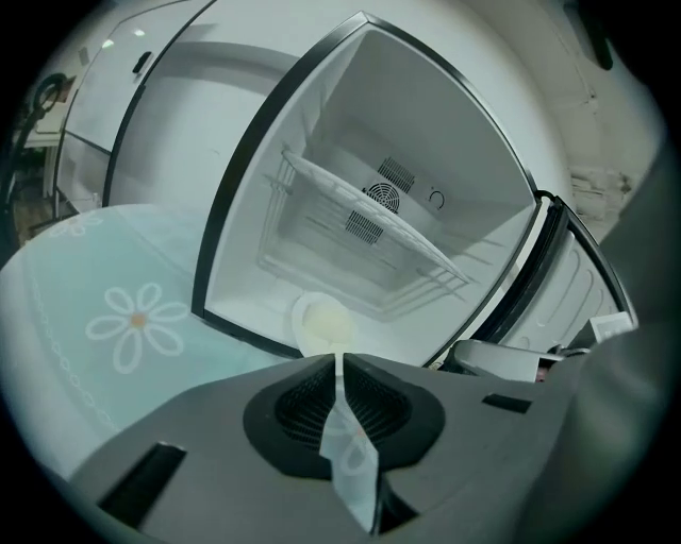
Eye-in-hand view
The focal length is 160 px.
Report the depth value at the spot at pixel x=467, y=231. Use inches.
11.3 inches.
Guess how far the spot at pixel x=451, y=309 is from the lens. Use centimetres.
25.8 centimetres.
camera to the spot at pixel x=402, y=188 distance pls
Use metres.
0.328 metres.
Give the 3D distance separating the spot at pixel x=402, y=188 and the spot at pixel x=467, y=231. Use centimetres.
17.2 centimetres.
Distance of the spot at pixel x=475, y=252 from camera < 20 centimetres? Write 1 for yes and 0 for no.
0
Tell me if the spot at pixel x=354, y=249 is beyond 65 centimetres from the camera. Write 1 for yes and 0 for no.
0
